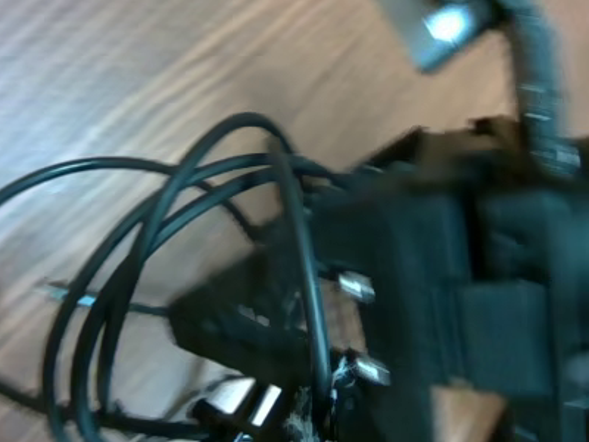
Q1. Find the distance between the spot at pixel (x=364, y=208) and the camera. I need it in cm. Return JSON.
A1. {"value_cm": 9.6}

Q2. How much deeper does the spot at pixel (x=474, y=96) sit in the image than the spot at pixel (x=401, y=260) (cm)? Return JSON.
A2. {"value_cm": 29.9}

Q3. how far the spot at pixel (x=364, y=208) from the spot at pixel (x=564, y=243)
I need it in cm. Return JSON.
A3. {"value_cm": 3.8}

